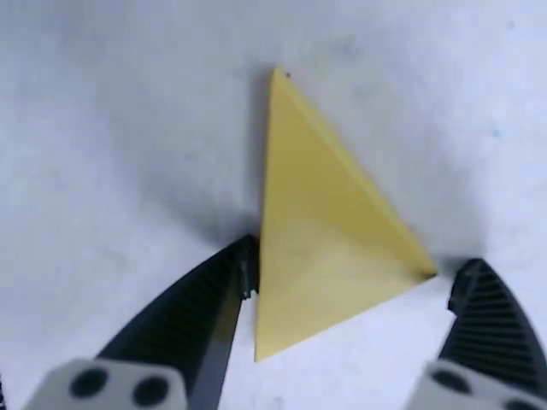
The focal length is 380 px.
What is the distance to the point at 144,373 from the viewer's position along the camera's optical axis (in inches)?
2.98

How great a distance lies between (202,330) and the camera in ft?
0.307

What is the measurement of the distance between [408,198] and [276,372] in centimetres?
9.3

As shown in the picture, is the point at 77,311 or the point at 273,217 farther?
the point at 77,311

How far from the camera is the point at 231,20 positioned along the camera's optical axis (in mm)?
97

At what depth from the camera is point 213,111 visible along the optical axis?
109mm

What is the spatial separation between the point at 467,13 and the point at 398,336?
10.6cm

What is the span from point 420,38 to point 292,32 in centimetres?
3.1

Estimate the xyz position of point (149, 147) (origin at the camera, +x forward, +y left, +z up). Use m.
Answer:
(0.117, 0.040, 0.018)

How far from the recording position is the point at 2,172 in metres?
0.128

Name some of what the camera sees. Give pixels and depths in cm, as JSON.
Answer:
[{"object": "yellow triangle", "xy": [325, 231], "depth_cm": 12.2}]

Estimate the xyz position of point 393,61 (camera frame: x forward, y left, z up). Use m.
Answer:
(0.098, -0.028, 0.036)

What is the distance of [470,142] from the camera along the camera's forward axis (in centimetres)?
10.5

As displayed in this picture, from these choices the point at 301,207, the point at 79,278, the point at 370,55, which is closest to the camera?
the point at 370,55

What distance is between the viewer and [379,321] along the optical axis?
0.457ft

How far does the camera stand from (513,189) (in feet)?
0.360

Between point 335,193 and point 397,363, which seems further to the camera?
point 397,363
